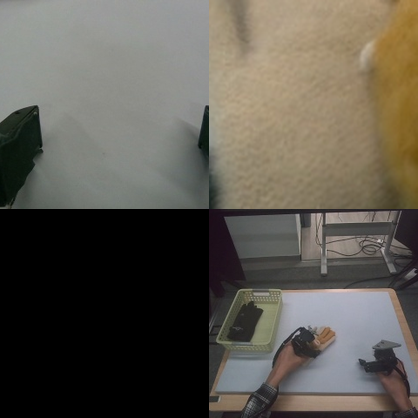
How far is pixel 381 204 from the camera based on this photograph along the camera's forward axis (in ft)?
0.232

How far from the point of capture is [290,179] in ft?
0.243

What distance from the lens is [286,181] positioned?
74mm

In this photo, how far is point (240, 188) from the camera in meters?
0.076
